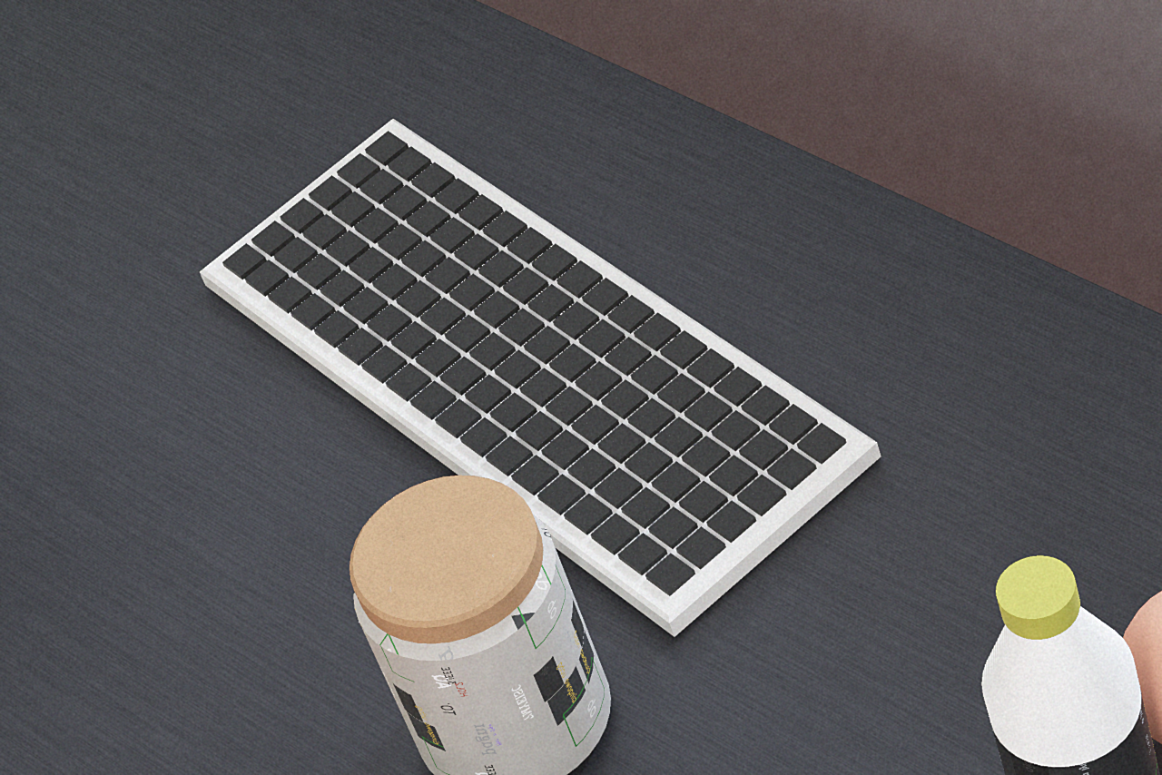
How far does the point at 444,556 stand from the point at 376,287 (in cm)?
30.2

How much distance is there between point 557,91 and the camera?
6.501 feet

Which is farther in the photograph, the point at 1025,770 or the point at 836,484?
the point at 836,484

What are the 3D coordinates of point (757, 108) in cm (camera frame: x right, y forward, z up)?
(11.4, 251.4, 18.1)

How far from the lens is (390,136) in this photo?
1.964m

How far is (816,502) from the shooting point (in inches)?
68.85

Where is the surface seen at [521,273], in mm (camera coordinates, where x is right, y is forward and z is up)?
(-29, 1877, 55)

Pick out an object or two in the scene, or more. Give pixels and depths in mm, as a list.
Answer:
- bottle (1062, 682): 1472 mm

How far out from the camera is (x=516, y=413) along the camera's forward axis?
1817 millimetres

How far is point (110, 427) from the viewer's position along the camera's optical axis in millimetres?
1900

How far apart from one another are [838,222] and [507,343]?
171 millimetres

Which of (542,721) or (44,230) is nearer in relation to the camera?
(542,721)

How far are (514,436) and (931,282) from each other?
8.27 inches

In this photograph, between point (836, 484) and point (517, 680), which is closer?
point (517, 680)

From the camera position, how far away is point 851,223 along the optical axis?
186.9cm

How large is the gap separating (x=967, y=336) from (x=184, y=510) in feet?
1.247

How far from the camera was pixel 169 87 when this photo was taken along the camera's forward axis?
205.7 centimetres

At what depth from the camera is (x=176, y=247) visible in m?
1.974
